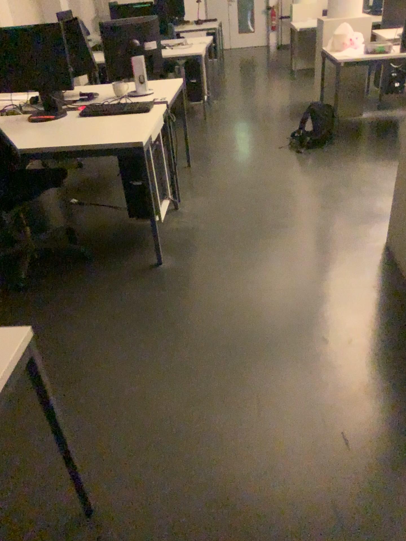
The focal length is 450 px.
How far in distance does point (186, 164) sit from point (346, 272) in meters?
2.08

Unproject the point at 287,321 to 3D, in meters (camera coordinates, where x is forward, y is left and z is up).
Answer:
(2.10, -0.40, -0.27)

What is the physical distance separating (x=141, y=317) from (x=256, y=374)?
26.7 inches

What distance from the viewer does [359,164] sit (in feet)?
12.1

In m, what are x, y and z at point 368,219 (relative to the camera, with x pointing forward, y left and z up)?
(2.88, -1.07, 0.29)

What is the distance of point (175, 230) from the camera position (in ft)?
9.85

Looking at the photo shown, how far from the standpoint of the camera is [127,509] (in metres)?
1.39

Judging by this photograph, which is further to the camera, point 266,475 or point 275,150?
point 275,150

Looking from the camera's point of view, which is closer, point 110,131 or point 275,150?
point 110,131

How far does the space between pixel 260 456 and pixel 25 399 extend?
3.06 ft

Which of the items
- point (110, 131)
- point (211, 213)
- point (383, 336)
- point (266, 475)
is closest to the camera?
point (266, 475)

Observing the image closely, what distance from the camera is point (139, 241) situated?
2.93 metres

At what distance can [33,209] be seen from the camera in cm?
337

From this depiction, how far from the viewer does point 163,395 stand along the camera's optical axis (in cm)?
178

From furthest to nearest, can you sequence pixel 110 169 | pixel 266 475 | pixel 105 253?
pixel 110 169
pixel 105 253
pixel 266 475

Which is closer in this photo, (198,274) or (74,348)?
(74,348)

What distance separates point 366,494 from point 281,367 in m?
0.58

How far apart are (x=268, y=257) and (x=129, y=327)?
927 mm

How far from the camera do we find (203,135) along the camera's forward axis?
4.76 m

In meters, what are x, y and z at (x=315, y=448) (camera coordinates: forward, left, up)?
(1.52, -0.39, -0.63)

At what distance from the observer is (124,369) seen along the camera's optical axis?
6.27 feet

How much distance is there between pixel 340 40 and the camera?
412cm

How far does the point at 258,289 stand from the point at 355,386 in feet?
2.50
